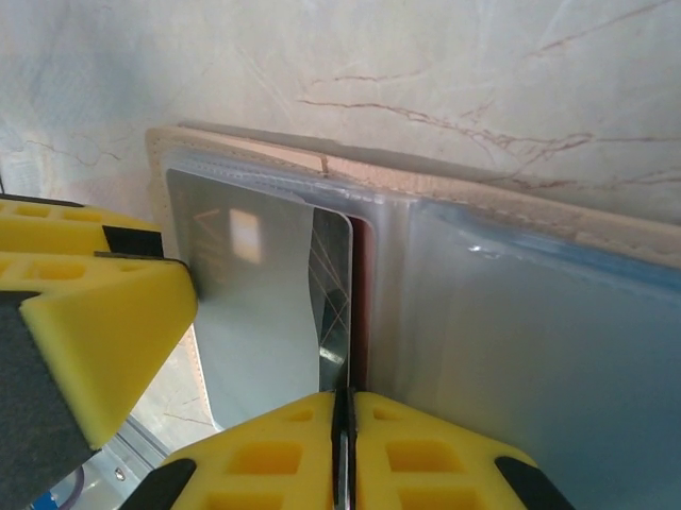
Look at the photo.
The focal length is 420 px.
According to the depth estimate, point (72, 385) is 0.079 metres from the camera.
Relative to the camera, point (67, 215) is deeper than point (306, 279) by 0.038 metres.
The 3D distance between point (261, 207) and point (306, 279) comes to 0.018 metres.
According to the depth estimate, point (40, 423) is 0.078 metres from the camera.
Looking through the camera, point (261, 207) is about 0.085 metres away.
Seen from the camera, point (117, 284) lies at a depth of 0.086 metres.
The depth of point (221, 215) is 0.095 metres.
